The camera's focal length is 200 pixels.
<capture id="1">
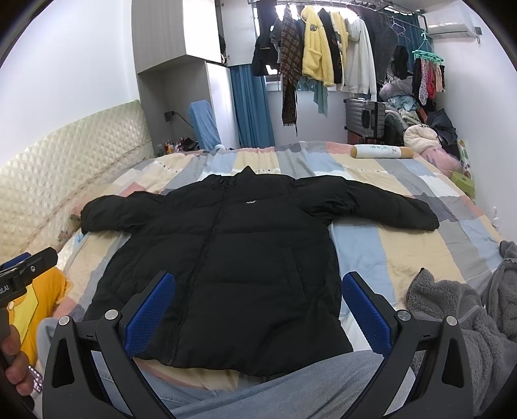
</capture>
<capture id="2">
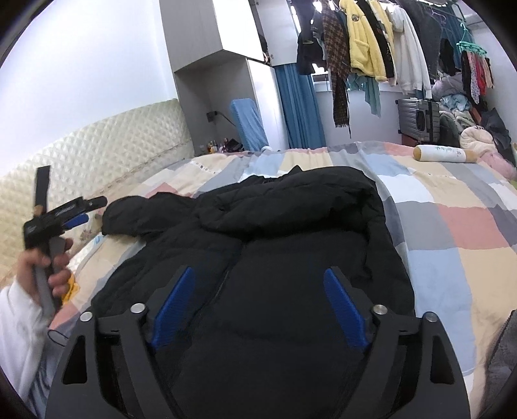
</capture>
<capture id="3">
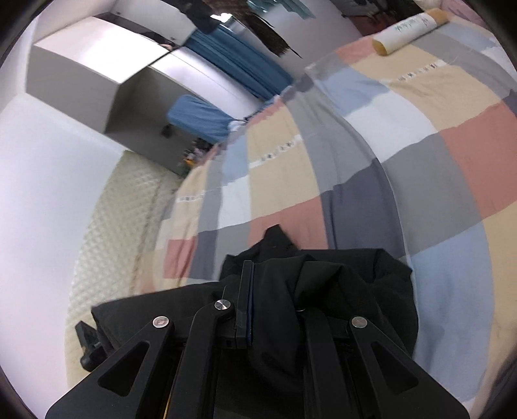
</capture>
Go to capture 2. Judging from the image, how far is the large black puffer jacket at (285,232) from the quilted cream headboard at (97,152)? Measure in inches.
Around 38.4 in.
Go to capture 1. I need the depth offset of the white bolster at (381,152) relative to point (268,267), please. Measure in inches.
Around 18.7 in deeper.
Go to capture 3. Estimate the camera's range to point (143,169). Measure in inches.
Its depth is about 45.3 in.
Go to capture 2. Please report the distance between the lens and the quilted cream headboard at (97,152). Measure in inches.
Its depth is about 28.1 in.
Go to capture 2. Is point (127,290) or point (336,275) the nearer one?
Point (336,275) is nearer the lens.
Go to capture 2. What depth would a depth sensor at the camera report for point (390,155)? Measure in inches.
That's 27.4 in.
